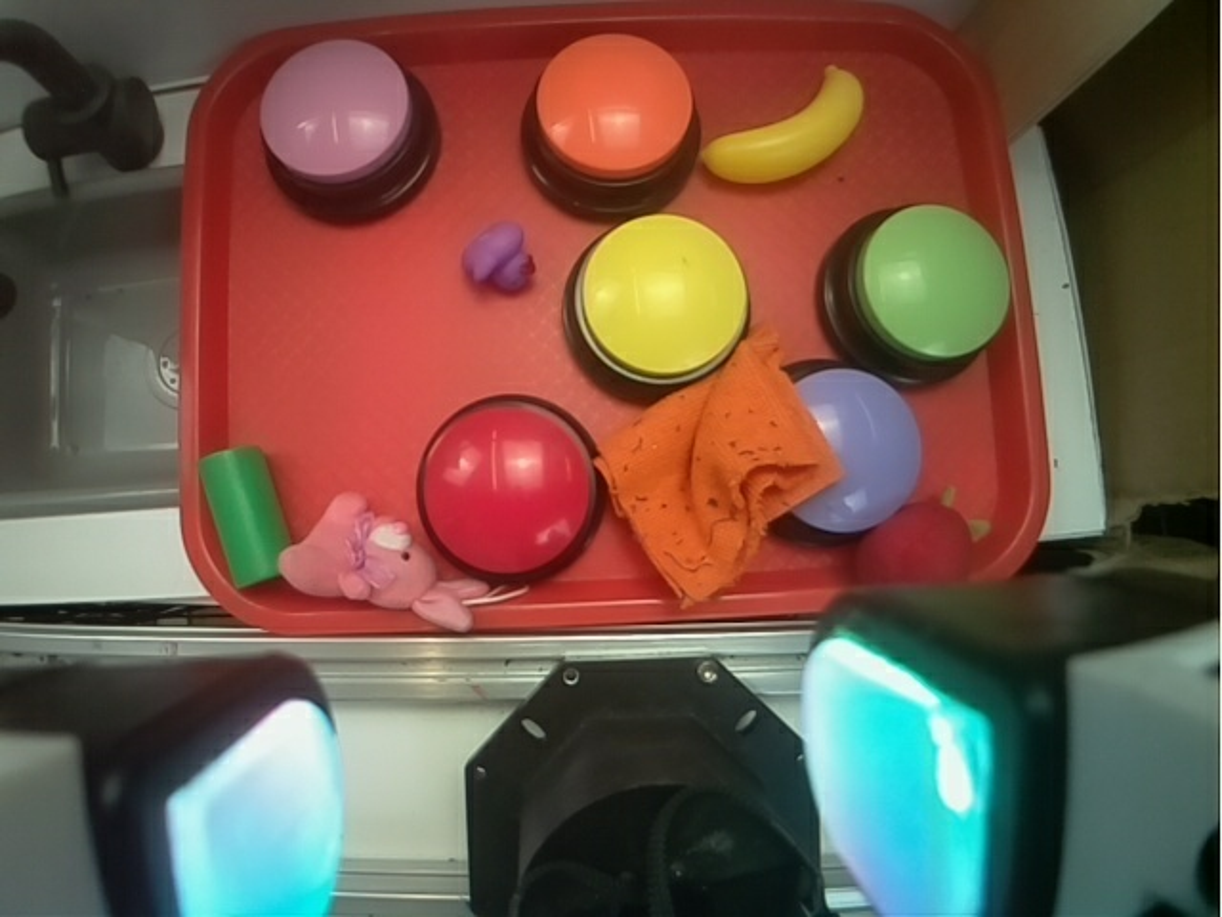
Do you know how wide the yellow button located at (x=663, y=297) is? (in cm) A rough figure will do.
Somewhere near 8 centimetres.
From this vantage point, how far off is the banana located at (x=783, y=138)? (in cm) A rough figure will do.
Close to 29 centimetres.
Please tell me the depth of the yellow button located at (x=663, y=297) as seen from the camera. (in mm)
Maybe 270 millimetres.
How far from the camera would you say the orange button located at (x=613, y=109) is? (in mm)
Estimated at 277 millimetres.
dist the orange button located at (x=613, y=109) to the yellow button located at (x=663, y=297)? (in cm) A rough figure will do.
roughly 9 centimetres
